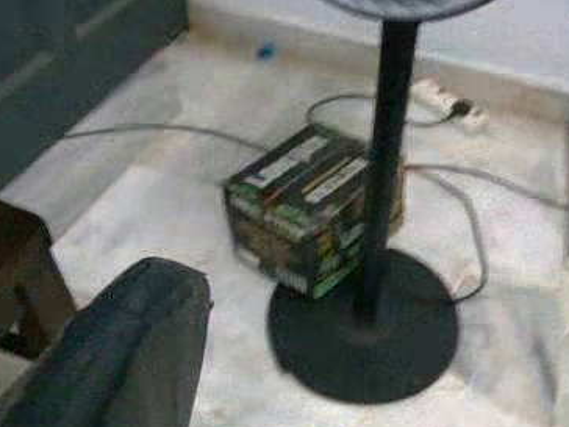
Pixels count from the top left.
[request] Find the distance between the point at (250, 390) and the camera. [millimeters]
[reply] 863
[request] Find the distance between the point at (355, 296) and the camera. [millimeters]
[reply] 893
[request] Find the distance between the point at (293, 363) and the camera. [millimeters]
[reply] 875
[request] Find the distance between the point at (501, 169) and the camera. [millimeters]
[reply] 1149
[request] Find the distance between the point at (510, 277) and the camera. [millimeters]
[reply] 971
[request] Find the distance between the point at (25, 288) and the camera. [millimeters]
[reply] 510
